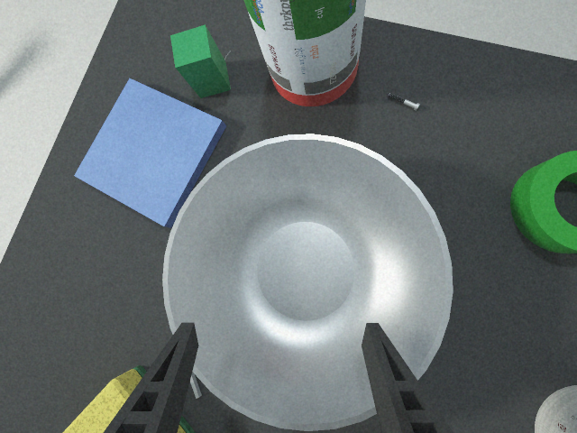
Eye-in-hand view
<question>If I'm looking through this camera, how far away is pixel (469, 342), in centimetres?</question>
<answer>It's about 17.8 centimetres away.</answer>
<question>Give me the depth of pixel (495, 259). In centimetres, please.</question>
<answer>I'd estimate 18.2 centimetres.</answer>
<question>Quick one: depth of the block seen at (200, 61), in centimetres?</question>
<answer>That's 19.0 centimetres.</answer>
